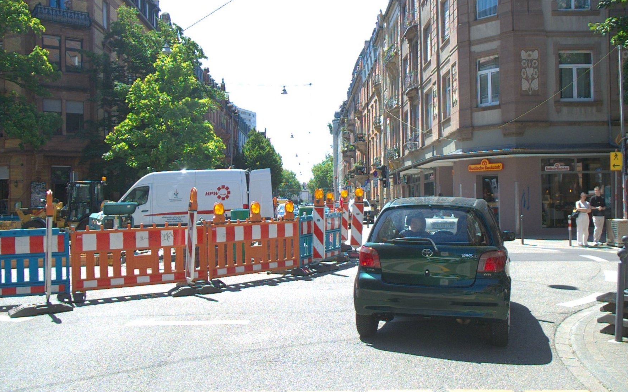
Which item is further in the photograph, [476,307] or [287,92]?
[287,92]

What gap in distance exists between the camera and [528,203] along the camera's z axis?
22.8 m

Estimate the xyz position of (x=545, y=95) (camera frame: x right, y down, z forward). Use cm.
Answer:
(930, -386, 2283)

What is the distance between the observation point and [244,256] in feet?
41.3

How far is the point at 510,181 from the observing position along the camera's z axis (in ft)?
75.8

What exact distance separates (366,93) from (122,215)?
1906 inches

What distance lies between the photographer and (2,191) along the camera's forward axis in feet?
139

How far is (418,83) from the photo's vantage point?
109ft

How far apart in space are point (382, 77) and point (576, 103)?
90.3ft

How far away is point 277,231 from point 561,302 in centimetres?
532

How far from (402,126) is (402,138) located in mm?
750

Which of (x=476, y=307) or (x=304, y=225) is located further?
(x=304, y=225)

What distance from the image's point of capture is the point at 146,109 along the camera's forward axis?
101 ft

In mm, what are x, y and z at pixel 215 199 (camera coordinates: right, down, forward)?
(-3549, 117, 20675)

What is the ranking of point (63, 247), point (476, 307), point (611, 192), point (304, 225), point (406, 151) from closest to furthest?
point (476, 307) < point (63, 247) < point (304, 225) < point (611, 192) < point (406, 151)

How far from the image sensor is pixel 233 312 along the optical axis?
24.8 ft

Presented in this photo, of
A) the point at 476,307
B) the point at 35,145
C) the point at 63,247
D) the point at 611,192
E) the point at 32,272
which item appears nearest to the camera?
the point at 476,307

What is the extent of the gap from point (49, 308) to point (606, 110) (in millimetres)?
22103

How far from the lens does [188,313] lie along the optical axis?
7609mm

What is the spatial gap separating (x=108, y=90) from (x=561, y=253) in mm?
30350

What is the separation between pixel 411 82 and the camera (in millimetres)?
36472

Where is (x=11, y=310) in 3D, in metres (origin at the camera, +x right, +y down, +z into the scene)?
(-4.41, 1.60, 8.49)

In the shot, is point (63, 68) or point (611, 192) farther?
point (63, 68)
